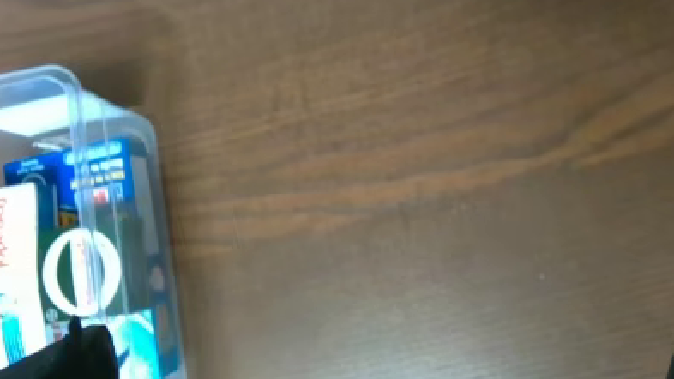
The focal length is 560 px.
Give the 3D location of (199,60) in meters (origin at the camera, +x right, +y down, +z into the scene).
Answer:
(-0.103, -0.098, 0.432)

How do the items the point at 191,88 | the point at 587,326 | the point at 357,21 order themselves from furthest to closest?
the point at 191,88
the point at 357,21
the point at 587,326

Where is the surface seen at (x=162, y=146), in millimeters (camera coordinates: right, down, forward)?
(-131, -33, 435)

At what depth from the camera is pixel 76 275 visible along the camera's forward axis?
0.38 m

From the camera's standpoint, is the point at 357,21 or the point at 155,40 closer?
the point at 357,21

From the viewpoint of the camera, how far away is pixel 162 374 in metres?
0.39

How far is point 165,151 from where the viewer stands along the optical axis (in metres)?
0.43

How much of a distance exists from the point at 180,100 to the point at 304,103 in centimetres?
9.8

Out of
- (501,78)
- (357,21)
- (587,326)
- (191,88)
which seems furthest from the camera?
(191,88)

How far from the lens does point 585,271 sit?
0.35 m

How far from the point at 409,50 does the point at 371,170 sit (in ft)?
0.29

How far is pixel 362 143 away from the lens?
39.5 cm

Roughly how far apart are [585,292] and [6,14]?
500 millimetres

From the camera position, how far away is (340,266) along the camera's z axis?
393 mm

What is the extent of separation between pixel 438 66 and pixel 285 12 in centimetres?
12.2

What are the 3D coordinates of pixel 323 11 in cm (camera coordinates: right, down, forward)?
(-0.9, -13.2, 40.9)

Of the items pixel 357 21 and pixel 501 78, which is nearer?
pixel 501 78

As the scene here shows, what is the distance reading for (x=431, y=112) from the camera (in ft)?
1.26

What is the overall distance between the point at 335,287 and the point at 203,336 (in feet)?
0.34

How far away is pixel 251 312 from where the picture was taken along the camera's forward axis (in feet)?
1.34

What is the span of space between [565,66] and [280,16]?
0.21 metres

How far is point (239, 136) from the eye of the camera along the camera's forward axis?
1.376 ft

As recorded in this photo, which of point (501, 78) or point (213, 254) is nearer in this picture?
point (501, 78)
